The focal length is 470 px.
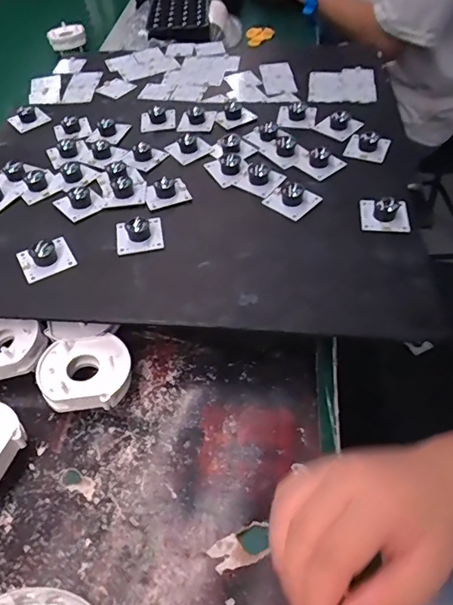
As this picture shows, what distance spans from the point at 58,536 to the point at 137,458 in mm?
73

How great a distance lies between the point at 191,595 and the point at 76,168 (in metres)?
0.413

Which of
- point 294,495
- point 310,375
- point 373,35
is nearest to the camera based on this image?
point 294,495

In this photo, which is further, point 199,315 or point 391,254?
point 391,254

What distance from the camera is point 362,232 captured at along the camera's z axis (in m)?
0.431

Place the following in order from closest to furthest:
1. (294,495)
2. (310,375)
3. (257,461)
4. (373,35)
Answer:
(294,495) → (257,461) → (310,375) → (373,35)

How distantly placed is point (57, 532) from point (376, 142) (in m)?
0.474

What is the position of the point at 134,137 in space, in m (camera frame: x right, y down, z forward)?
(-0.110, -0.198, 0.557)

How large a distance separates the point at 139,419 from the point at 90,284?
0.123m

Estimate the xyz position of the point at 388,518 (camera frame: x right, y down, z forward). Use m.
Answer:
(0.080, 0.107, 0.231)

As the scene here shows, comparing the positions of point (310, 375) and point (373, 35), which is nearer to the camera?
point (310, 375)

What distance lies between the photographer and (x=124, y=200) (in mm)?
475

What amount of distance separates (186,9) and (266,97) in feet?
1.113

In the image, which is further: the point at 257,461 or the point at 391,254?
the point at 391,254

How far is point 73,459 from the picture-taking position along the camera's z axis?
1.173ft

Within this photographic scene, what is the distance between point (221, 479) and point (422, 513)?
150mm

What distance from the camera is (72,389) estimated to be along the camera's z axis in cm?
36.0

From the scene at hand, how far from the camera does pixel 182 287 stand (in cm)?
39.6

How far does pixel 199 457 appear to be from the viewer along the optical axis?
1.158 ft

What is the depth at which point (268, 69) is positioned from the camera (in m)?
0.674

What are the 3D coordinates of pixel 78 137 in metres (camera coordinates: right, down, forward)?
(-0.179, -0.199, 0.561)

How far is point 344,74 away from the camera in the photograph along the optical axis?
2.142 ft

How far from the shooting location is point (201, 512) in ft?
1.080
